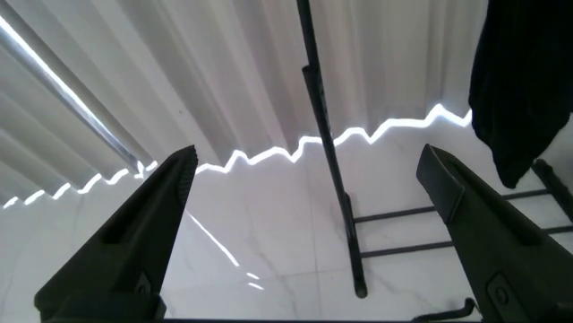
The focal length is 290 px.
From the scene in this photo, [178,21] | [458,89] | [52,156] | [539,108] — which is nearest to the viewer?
[539,108]

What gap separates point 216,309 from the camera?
106.8cm

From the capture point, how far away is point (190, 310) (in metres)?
1.089

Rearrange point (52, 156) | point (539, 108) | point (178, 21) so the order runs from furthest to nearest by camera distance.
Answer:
point (52, 156) > point (178, 21) > point (539, 108)

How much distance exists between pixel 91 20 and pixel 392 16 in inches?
41.36

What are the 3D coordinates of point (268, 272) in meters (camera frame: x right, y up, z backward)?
(-0.061, -0.418, -1.101)

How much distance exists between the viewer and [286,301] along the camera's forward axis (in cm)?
101.7

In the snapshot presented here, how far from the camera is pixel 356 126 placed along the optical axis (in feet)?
4.616

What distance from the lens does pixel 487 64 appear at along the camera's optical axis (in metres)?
0.617

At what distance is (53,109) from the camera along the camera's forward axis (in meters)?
1.285

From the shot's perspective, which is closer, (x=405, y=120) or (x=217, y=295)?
(x=217, y=295)

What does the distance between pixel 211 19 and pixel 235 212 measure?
78.1 cm

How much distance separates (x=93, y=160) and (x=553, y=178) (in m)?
2.023

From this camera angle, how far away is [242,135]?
1.415m

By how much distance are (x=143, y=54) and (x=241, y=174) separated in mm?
660

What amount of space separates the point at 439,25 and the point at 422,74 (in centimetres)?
19.8

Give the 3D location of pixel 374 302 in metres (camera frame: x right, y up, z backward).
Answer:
(0.294, -0.459, -0.943)

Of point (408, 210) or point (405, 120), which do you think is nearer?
point (408, 210)

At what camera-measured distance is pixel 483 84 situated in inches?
25.03

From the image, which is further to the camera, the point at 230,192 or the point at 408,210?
the point at 230,192

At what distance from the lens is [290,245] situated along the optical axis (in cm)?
114.3

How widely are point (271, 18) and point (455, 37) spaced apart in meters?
0.698

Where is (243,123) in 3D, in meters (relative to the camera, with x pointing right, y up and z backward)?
(-0.193, 0.179, -1.368)
